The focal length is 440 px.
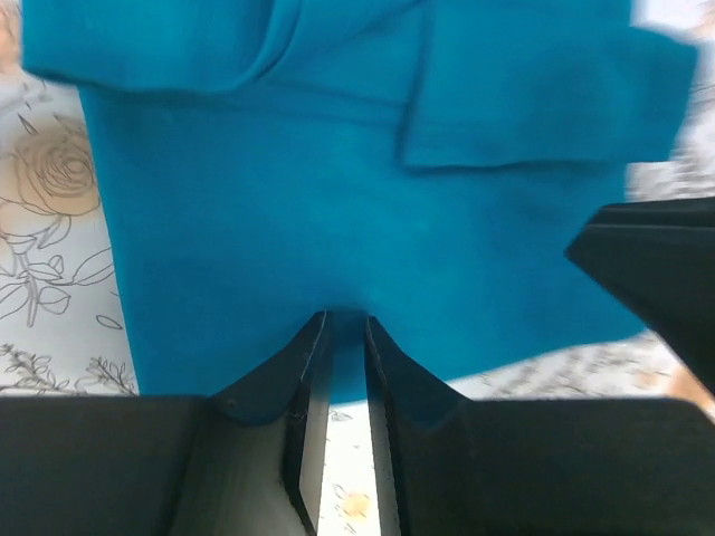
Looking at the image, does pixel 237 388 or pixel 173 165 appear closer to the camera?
pixel 237 388

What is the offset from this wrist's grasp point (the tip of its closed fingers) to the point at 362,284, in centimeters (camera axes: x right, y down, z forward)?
(0.6, -1.4, 0.7)

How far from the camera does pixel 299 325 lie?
0.500ft

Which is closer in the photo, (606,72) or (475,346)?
(606,72)

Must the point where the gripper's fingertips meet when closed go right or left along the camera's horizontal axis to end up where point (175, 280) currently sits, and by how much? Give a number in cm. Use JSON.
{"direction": "left", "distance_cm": 5.3}

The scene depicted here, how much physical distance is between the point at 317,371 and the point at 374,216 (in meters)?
0.07

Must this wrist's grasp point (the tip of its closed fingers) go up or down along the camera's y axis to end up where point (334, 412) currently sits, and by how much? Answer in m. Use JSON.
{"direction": "down", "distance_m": 0.042}

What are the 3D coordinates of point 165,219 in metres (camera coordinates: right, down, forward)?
(-0.055, -0.016, 0.132)

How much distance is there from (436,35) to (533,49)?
3.3 centimetres

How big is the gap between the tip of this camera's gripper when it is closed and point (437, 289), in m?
0.04

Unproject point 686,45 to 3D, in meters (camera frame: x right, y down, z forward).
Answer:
(0.116, -0.078, 0.149)

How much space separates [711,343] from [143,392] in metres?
0.16

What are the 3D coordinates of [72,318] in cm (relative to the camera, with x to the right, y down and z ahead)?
(-9.2, 1.6, 14.5)

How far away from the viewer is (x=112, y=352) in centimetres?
15.2

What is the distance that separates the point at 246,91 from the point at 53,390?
0.12 m

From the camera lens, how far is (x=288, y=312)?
5.92 inches

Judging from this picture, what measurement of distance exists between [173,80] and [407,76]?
6.3 cm

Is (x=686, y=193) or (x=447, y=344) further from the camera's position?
(x=686, y=193)

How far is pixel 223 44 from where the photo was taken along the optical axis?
99mm

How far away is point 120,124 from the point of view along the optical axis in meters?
0.12

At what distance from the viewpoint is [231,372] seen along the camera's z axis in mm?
151

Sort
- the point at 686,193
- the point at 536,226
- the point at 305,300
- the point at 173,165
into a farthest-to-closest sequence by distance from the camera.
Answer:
the point at 686,193, the point at 536,226, the point at 305,300, the point at 173,165

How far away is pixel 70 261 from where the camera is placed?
140 millimetres

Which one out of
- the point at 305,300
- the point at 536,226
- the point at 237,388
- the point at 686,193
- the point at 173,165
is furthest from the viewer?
the point at 686,193

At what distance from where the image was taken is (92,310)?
146 millimetres

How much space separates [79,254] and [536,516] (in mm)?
151

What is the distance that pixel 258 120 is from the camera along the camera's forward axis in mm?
129
